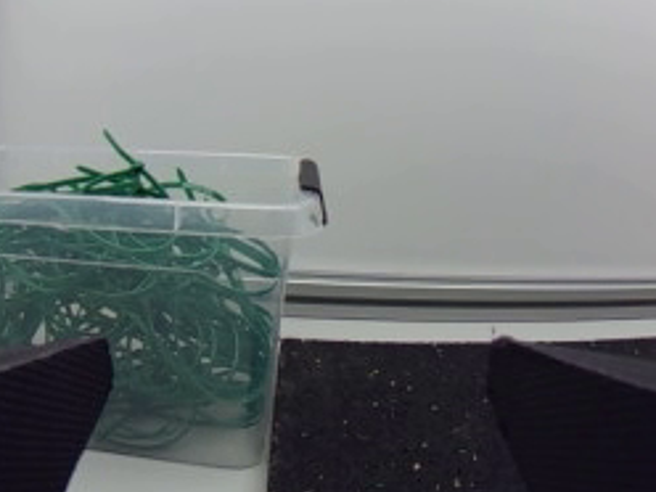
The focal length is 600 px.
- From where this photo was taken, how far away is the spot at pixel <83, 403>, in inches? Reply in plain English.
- The spot at pixel <83, 403> has a depth from the camera of 3.7 in.
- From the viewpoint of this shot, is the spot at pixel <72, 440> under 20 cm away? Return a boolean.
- true
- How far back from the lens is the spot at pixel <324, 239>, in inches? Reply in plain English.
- The camera sees the spot at pixel <324, 239> at a depth of 25.3 in.
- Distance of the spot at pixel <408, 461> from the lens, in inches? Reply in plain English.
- The camera sees the spot at pixel <408, 461> at a depth of 14.3 in.
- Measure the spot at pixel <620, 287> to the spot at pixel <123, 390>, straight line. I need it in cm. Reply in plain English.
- The straight-line distance between the spot at pixel <620, 287> and the spot at pixel <123, 390> is 54.6 cm.
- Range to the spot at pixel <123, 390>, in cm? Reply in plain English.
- The range from the camera to the spot at pixel <123, 390> is 33.9 cm.
